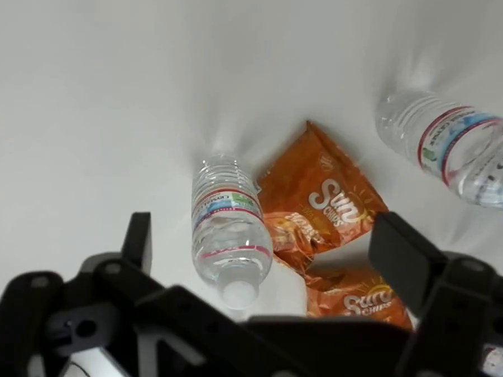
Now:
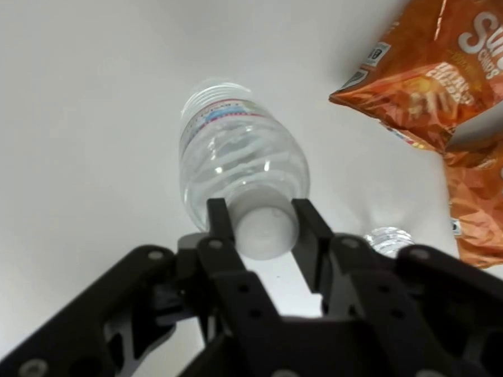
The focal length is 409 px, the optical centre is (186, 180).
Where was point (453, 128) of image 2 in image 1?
[312, 256]
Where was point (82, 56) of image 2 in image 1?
[7, 151]
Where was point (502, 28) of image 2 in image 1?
[342, 193]
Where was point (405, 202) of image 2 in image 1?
[273, 307]
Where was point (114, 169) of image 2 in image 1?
[25, 245]
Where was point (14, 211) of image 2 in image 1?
out of view
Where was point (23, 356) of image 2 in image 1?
on the gripper
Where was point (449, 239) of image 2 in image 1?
hidden
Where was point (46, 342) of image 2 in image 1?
on the gripper
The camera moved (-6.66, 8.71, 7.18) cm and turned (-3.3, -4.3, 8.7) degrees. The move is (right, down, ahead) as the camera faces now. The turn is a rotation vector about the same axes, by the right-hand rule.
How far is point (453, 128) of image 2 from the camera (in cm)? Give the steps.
In image 1: (312, 256)
Lens distortion: small
Without the rotation = (312, 256) rotated by (3.3, 4.3, -8.7) degrees = (354, 211)
Disparity in x = 354 - 453 = -99 px
Pixels from centre = 354 - 186 = 168 px
Depth = (focal length * move right - pixels from centre * move ahead) / disparity = (409 * (-6.66) - 168 * 7.18) / (-99) = (-2723.94 - 1206.24) / (-99) = -3930.18 / (-99) = 39.7 cm
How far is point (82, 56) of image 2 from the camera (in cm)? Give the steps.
In image 1: (7, 151)
Lens distortion: small
Without the rotation = (7, 151) rotated by (3.3, 4.3, -8.7) degrees = (38, 153)
Disparity in y = 153 - 56 = 97 px
Pixels from centre = 153 - 180 = -27 px
Depth = (focal length * move down - pixels from centre * move ahead) / disparity = (409 * 8.71 - (-27) * 7.18) / 97 = (3562.39 - (-193.86)) / 97 = 3756.25 / 97 = 38.7 cm
